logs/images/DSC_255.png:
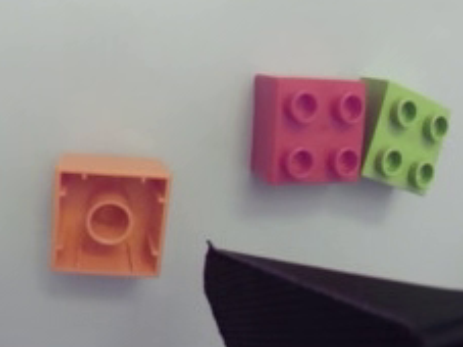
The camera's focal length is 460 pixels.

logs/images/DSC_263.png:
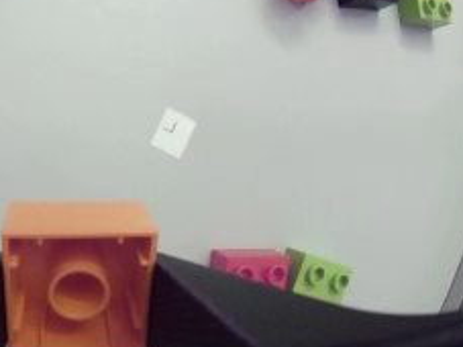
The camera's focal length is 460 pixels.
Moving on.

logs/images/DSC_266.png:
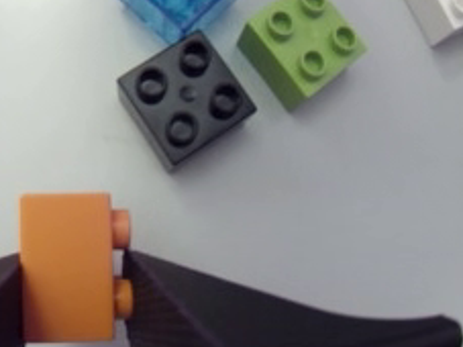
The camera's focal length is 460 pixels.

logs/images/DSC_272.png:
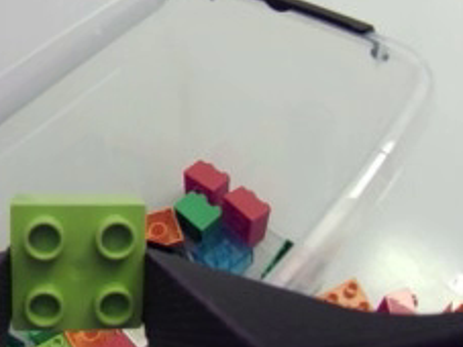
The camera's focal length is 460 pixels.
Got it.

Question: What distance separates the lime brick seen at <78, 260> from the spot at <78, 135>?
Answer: 7.5 inches

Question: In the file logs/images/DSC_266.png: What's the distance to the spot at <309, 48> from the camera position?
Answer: 5.7 inches

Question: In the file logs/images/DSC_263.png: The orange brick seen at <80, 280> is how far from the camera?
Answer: 3.8 inches

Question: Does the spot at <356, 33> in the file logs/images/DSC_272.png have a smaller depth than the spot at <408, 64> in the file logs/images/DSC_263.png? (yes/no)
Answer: yes

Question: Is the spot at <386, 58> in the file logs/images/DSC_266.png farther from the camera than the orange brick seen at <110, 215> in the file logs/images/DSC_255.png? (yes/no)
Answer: yes

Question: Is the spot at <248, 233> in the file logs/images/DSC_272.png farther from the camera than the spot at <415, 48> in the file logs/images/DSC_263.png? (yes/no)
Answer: yes

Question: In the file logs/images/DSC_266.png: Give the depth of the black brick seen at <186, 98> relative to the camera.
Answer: 5.4 inches

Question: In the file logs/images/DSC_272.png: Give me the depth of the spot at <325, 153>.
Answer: 10.9 inches

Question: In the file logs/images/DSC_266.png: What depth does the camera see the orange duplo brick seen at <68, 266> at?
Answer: 3.6 inches

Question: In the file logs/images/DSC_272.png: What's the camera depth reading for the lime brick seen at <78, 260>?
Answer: 3.7 inches

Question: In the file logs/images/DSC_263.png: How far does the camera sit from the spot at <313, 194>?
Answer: 9.3 inches

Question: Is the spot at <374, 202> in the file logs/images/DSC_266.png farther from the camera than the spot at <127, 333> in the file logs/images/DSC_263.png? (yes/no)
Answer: yes

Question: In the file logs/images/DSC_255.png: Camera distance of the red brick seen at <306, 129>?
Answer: 5.4 inches

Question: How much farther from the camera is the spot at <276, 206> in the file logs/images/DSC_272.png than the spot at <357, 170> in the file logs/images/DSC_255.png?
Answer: 7.6 inches

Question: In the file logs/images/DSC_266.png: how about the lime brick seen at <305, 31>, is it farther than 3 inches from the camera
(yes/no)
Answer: yes

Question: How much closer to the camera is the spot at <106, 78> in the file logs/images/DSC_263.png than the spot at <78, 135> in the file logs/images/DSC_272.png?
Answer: 3.1 inches

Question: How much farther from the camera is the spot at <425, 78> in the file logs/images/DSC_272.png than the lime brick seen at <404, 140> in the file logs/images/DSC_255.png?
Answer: 1.8 inches

